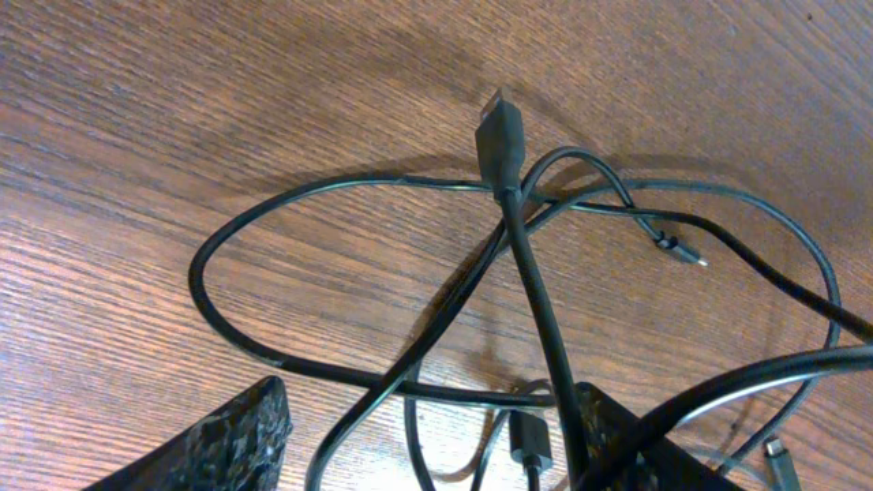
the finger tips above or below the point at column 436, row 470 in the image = above
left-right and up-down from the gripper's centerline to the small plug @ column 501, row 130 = 19 millimeters right; 45 millimeters up
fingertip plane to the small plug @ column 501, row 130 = 62 millimeters
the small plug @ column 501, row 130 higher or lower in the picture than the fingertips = higher
